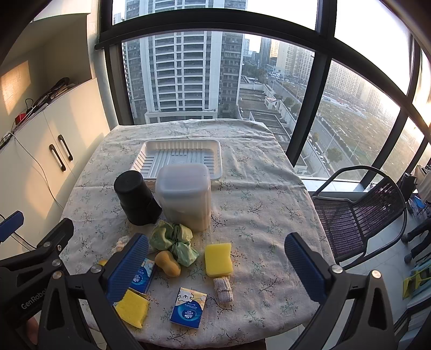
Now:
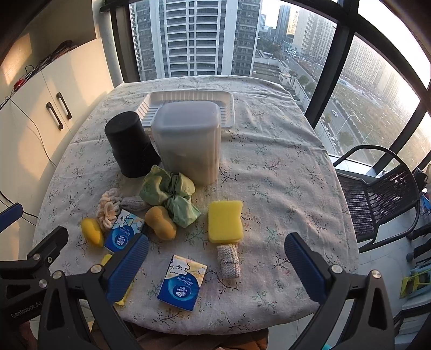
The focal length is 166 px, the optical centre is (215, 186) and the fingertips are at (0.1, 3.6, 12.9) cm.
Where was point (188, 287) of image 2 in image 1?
[194, 310]
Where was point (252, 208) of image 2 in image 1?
[240, 247]
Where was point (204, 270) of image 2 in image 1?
[205, 297]
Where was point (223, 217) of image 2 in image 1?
[217, 257]
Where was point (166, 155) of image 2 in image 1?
[169, 211]
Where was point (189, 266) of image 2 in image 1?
[193, 295]
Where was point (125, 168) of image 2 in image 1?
[133, 218]
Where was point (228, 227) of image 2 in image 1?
[221, 264]
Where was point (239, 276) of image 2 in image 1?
[232, 300]
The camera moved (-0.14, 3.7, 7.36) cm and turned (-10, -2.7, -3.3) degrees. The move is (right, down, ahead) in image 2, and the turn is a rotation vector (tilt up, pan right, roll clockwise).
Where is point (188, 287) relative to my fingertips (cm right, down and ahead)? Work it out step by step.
Match in image 1: (194, 310)
Lens distortion: too large to triangulate
Estimated depth ≈ 19.4 cm
Right of the camera ≈ -3.7 cm
Down from the camera ≈ 13.7 cm
Offset = (right, down, depth) − fingertips = (-3.7, 13.7, 19.4) − (0.1, 3.6, 12.9) = (-3.8, 10.1, 6.5) cm
Is that point where the fingertips would close? no
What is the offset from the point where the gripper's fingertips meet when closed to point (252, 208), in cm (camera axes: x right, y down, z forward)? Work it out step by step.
Match in image 1: (240, 247)
Lens distortion: too large to triangulate
Estimated depth ≈ 28.9 cm
Right of the camera = (x − centre x) × depth / focal length = (252 − 215) × 28.9 / 166 = 6.4 cm
Down from the camera = (y − centre y) × depth / focal length = (208 − 186) × 28.9 / 166 = 3.8 cm
Offset = (right, down, depth) − fingertips = (6.4, 3.8, 28.9) − (0.1, 3.6, 12.9) = (6.3, 0.2, 16.0) cm
Is that point where the fingertips would close? no
